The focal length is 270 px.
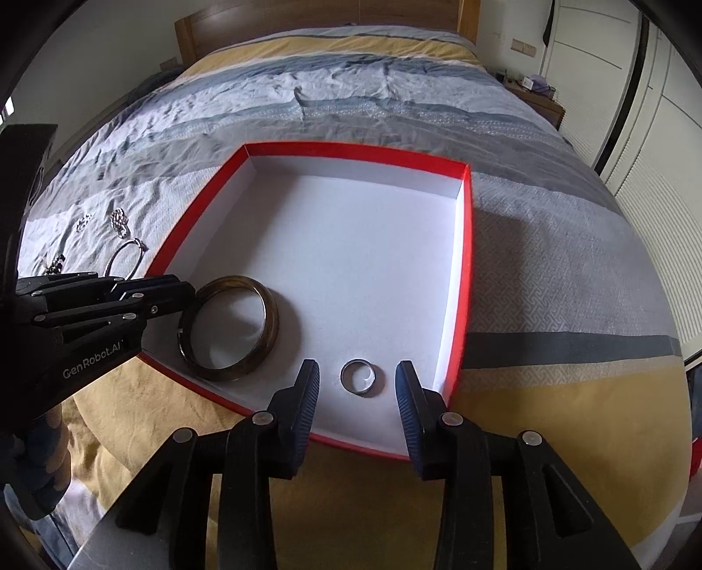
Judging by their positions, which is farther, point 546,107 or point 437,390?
point 546,107

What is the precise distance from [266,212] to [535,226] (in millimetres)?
241

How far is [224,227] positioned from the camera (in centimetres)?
21.1

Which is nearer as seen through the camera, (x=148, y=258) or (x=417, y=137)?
(x=148, y=258)

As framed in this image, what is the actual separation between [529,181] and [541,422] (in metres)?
0.26

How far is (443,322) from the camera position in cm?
16.3

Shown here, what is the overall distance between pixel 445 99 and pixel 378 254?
451 millimetres

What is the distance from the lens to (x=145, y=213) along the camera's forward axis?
242 millimetres

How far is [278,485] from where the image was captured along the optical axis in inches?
4.56

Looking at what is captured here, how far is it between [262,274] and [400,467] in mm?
154

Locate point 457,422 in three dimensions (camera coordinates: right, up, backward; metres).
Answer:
(0.030, -0.037, -0.072)

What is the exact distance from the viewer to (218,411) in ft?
0.45

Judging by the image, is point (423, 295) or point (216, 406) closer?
point (216, 406)

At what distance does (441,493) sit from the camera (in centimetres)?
11.2

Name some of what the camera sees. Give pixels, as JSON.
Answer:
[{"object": "small silver ring", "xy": [360, 377]}]

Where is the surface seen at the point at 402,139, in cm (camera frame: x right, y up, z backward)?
(5.3, 18.7, -27.5)

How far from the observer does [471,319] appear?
0.16 meters

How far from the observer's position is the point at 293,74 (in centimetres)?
54.8
